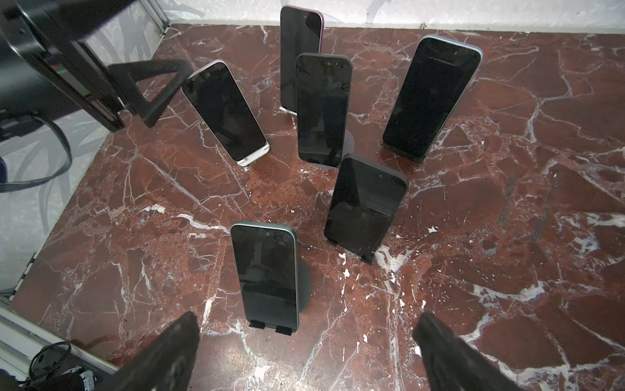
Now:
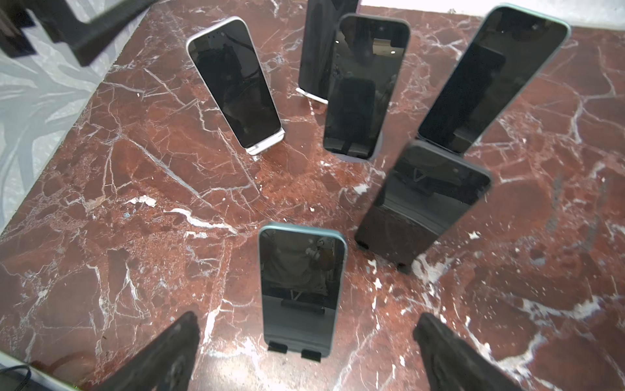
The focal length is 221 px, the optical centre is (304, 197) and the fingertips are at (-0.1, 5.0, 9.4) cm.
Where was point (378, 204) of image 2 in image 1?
[334, 205]
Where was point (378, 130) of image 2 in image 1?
[340, 143]
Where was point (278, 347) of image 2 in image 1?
[258, 324]
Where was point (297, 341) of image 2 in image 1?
[271, 319]
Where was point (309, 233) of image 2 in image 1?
[260, 227]
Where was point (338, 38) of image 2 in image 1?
[297, 72]
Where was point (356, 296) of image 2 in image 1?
[328, 284]
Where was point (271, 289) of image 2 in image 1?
[249, 279]
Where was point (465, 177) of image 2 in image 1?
[390, 181]
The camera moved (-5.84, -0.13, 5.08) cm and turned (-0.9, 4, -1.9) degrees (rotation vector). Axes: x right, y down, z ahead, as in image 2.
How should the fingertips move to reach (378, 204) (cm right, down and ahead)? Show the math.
In image 1: (334, 205)
Lens distortion: small
Without the rotation = (334, 205) rotated by (0.9, -4, 1.9) degrees = (318, 202)
Shift in x = 318 - 378 = -60 px
Pixels from centre = 318 - 304 = 14 px
Depth = (focal length × move right - pixels from centre × move ahead) / shift = (221 × (-5.84) - 14 × 5.08) / (-60) = (-1290.64 - 71.12) / (-60) = -1361.76 / (-60) = 22.7 cm
Right of the camera = (x - centre x) × depth / focal length = (378 - 304) × 22.7 / 221 = 7.6 cm
Down from the camera = (y - centre y) × depth / focal length = (204 - 197) × 22.7 / 221 = 0.7 cm
From the fingertips = (right, down, depth) - fingertips = (7.6, 0.7, 22.7) - (-0.1, 5.0, 9.4) = (7.7, -4.3, 13.3) cm
Between the fingers? no
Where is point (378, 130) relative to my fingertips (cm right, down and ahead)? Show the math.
In image 1: (340, 143)
Lens distortion: small
Without the rotation = (340, 143) rotated by (0.9, -4, 1.9) degrees = (326, 141)
Shift in x = 326 - 378 = -52 px
Pixels from centre = 326 - 304 = 22 px
Depth = (focal length × move right - pixels from centre × move ahead) / shift = (221 × (-5.84) - 22 × 5.08) / (-52) = (-1290.64 - 111.76) / (-52) = -1402.4 / (-52) = 27.0 cm
Right of the camera ≈ 9.0 cm
Down from the camera ≈ -7.6 cm
From the fingertips = (right, down, depth) - fingertips = (9.0, -7.6, 27.0) - (-0.1, 5.0, 9.4) = (9.1, -12.6, 17.6) cm
Between the fingers? no
